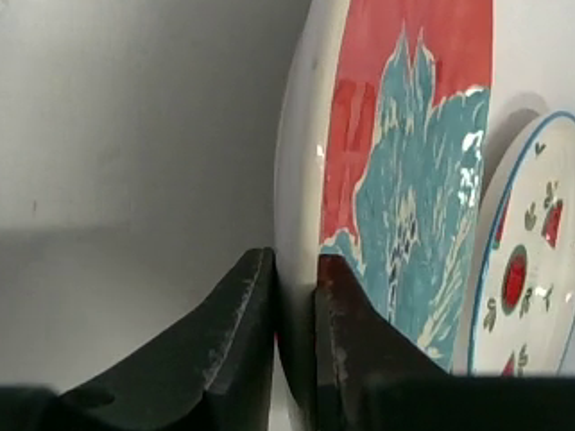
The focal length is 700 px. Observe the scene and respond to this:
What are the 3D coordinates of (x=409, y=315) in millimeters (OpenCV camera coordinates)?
(42, 34, 239)

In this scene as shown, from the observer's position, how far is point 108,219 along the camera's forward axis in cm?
16.3

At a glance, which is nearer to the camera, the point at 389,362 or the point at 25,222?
the point at 389,362

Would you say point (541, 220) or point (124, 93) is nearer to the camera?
point (124, 93)

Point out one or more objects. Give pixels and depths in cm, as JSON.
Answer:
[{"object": "round red-and-teal floral plate", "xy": [403, 86], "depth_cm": 21.3}]

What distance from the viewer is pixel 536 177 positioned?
403 millimetres

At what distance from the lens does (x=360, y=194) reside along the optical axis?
19.7 cm

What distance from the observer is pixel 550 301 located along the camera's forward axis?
1.538ft

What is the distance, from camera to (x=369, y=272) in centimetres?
20.5

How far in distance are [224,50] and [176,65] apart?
1.8 centimetres

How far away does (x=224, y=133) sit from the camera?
190mm

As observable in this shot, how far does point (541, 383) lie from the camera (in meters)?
0.03

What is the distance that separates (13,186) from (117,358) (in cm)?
5.3

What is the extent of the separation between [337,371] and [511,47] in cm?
31.0

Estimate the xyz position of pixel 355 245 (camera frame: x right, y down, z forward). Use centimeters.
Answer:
(1.9, 0.8, 19.5)

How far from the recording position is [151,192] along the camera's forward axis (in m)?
0.17

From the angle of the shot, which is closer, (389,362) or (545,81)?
(389,362)

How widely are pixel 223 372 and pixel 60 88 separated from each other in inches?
3.43
